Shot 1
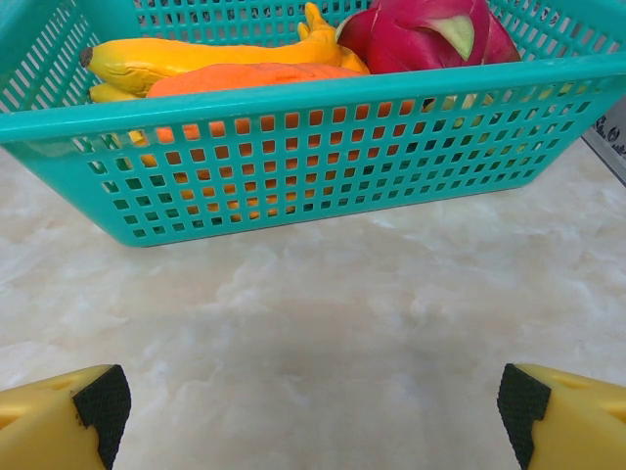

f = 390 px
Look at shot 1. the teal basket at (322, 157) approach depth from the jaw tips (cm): 12.0
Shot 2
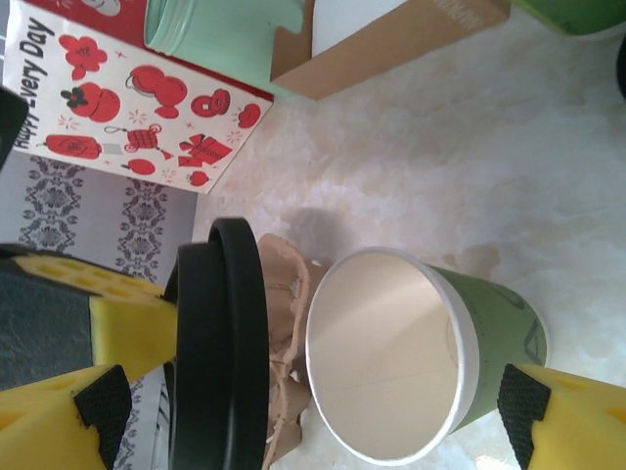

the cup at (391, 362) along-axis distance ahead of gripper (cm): 8.4
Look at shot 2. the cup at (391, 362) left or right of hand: right
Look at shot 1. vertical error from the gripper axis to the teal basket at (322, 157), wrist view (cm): up by 2.6
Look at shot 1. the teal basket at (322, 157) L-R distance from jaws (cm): right by 0.4
